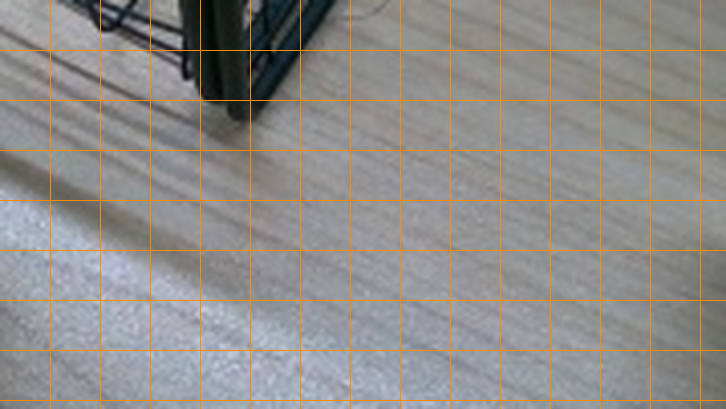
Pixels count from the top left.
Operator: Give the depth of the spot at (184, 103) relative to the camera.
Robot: Looks like 10.7 cm.
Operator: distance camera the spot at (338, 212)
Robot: 10.3 cm from the camera.
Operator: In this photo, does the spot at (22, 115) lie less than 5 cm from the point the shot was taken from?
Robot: no
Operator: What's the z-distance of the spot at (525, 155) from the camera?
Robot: That's 10.8 cm.
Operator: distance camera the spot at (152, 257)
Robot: Maybe 9.9 cm.
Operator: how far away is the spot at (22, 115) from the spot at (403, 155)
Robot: That's roughly 4.7 cm.
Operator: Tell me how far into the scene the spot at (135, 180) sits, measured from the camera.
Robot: About 10.2 cm from the camera.
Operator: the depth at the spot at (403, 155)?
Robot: It's roughly 10.6 cm from the lens.
